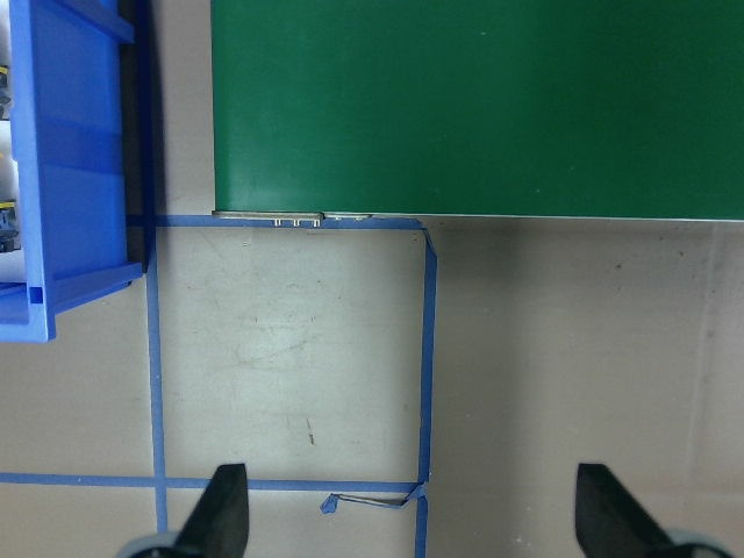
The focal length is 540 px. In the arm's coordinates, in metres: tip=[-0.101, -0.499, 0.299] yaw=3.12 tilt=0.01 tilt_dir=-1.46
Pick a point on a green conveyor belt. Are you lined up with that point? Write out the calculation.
Green conveyor belt: pixel (478, 105)
Spot straight below the gripper: (392, 311)
Error right in the image ≈ 0.061 m
Error up in the image ≈ 0.155 m
Image right, in the arm's axes = (cos(yaw), sin(yaw)) = (cos(3.12), sin(3.12)) = (-1.000, 0.022)
Image up, in the arm's axes = (-sin(yaw), cos(yaw)) = (-0.022, -1.000)
Move = error right × image right + error up × image up = 0.061 × (-1.000, 0.022) + 0.155 × (-0.022, -1.000) = (-0.064, -0.154) m
Goal = tip + move = (-0.101, -0.499) + (-0.064, -0.154) = (-0.165, -0.653) m
Distance to move = √((-0.064)² + (-0.154)²) = 0.167 m
Lined up (within 0.02 m)? 0.167 ≥ 0.02, so no
